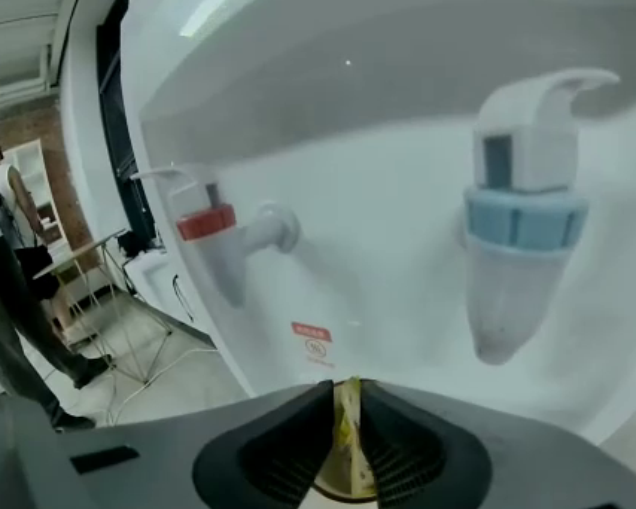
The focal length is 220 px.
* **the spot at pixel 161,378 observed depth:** 93.6 cm.
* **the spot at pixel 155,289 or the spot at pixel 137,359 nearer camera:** The spot at pixel 137,359.
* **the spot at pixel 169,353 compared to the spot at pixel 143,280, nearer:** The spot at pixel 169,353.
